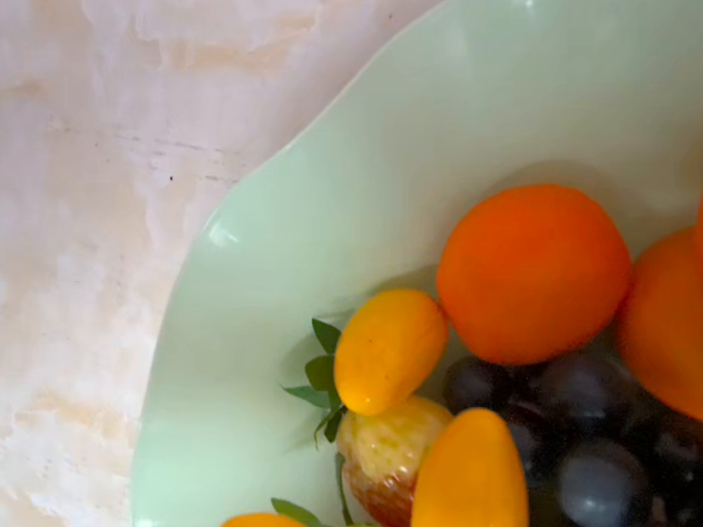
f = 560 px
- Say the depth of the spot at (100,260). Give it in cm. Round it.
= 22
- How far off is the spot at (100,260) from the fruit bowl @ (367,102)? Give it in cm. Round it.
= 15
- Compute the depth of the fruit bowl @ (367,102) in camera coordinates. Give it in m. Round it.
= 0.12
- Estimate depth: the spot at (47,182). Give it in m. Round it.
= 0.23
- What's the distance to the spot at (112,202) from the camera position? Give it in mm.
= 218
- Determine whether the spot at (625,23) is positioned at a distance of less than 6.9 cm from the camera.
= No.
